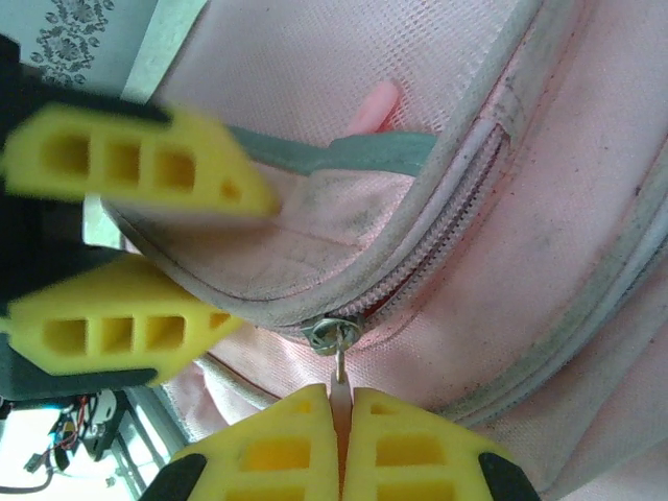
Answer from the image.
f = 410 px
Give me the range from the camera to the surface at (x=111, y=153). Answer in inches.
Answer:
3.8 inches
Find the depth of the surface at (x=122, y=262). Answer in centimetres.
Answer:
13.2 centimetres
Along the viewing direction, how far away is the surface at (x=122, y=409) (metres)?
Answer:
0.387 metres
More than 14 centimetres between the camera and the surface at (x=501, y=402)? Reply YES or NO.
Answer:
NO
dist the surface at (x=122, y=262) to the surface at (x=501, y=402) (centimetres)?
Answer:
11.7 centimetres
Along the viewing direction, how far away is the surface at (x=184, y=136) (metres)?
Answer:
0.101 metres
